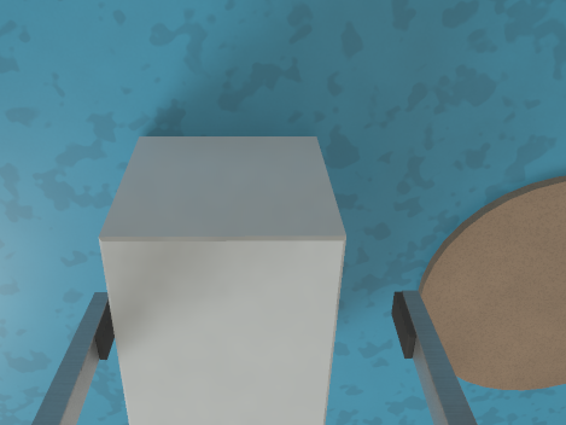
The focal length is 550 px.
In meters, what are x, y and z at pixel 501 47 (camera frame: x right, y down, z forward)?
(0.067, -0.050, 0.171)

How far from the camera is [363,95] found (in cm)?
17.5

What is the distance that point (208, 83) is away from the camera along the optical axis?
0.557ft

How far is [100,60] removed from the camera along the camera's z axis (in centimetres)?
16.4

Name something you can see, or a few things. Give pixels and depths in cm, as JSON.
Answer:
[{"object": "coaster", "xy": [542, 284], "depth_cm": 21.5}, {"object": "box", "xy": [225, 283], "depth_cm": 13.3}]

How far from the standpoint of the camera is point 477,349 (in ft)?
0.757

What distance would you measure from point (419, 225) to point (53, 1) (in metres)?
0.141

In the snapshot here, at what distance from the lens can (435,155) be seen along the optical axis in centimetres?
18.8

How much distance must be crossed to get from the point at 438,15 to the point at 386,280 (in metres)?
0.099

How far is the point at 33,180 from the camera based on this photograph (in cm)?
18.3

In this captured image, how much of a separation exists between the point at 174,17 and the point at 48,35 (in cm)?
3.8

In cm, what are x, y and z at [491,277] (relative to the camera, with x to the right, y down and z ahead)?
(7.9, 2.4, 21.1)

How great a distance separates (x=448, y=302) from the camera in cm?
21.7

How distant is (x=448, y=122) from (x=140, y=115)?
0.328 feet

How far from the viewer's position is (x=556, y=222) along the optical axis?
0.201 m
